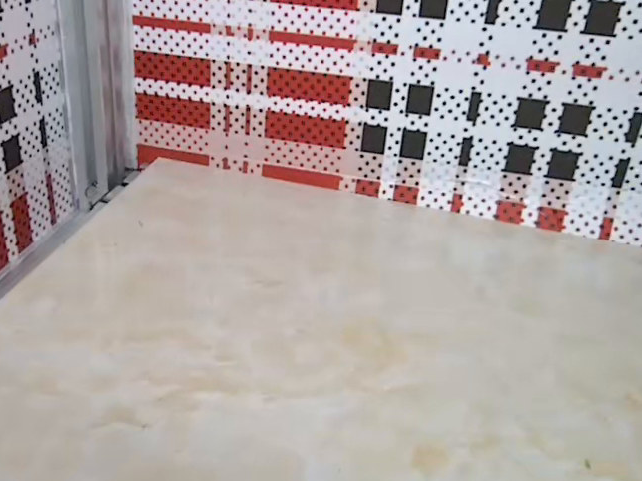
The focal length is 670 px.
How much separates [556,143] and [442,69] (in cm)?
9.8

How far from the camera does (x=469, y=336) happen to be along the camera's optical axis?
1.266ft

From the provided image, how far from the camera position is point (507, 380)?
35.6 cm

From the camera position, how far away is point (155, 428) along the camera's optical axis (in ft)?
1.00

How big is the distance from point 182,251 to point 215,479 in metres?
0.17

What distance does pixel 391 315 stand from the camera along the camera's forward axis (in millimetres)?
395

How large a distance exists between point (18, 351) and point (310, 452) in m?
0.16

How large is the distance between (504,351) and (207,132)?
0.30 meters

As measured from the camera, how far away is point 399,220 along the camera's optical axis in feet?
1.61

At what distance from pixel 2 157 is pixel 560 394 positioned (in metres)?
0.38

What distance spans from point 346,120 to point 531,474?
0.30 metres

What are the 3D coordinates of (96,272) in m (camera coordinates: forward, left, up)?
(0.402, 0.139, -0.019)

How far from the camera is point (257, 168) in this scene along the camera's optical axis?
1.853 ft

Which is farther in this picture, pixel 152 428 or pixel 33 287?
pixel 33 287

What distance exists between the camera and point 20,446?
0.28 meters

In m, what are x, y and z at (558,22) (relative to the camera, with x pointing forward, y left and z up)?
(0.474, -0.159, 0.140)

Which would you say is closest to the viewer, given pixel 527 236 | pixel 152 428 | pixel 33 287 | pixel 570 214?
pixel 152 428

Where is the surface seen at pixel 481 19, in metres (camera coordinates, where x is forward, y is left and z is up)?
(0.482, -0.110, 0.145)

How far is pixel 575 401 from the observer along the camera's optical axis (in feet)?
1.15

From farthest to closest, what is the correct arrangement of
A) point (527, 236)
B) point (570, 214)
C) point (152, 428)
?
point (570, 214)
point (527, 236)
point (152, 428)

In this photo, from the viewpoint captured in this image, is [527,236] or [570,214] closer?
[527,236]

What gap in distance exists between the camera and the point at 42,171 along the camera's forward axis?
0.50 meters
